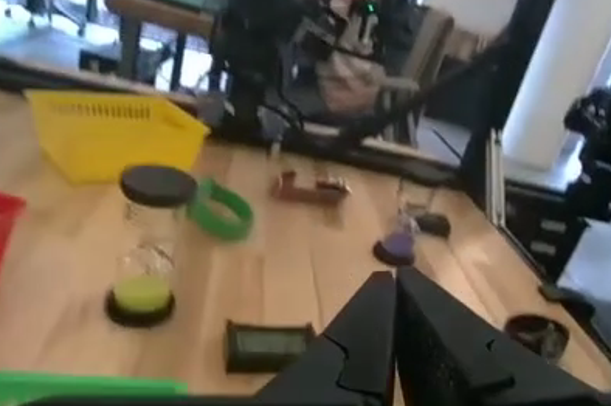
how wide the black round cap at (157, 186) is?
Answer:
0.043 meters
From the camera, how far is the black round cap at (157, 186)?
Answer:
0.304 meters
